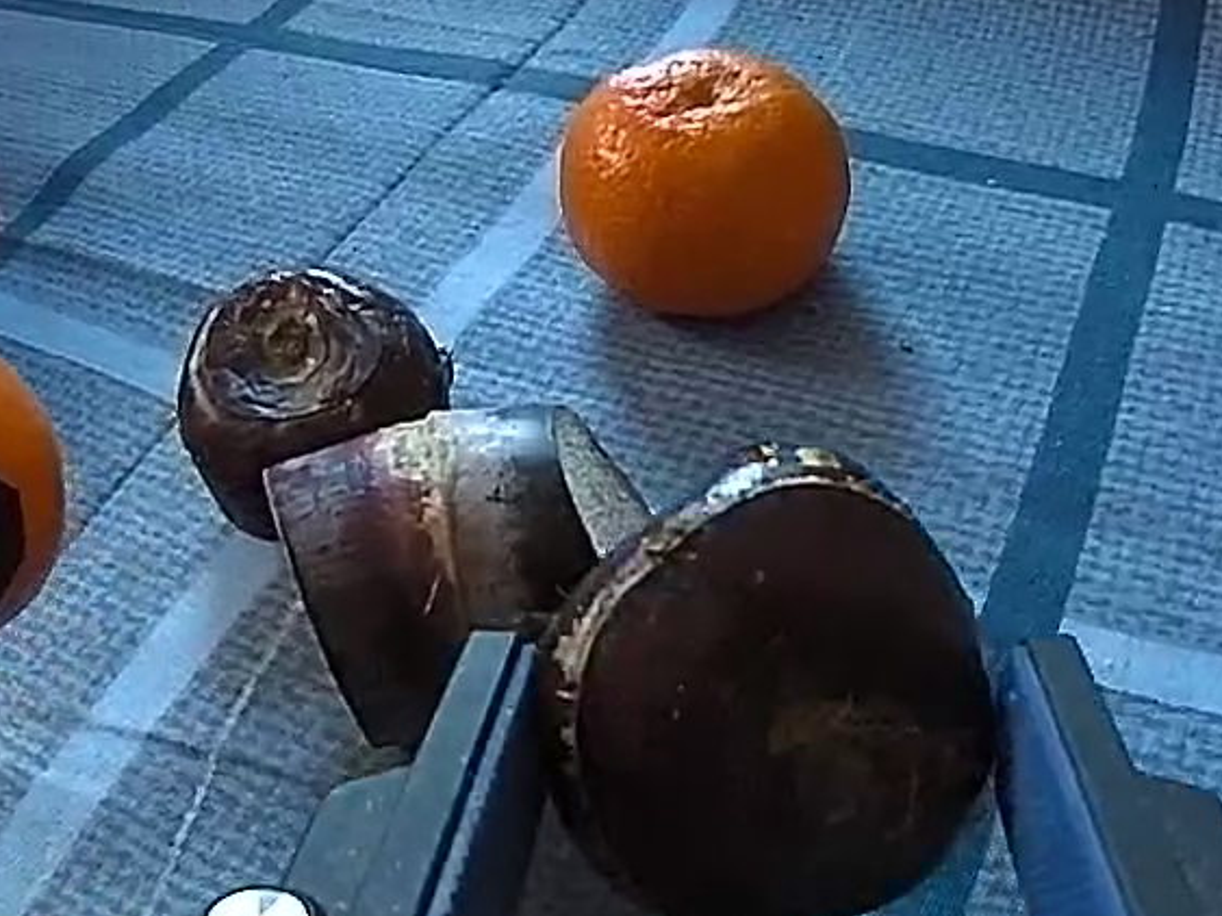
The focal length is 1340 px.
If the image were spun a whole turn in its own plane, would the dark brown fruit near (439, 530) lie to the left or right of the orange near (704, 176)? Left.
Passing an item from the spot of the orange near (704, 176) to the spot of the dark brown fruit near (439, 530), which image direction does it move: left or right? Left.
Once the picture is rotated 180 degrees, which would have the smaller top-origin y pixel value, the dark brown fruit near (439, 530) or the orange near (704, 176)? The dark brown fruit.
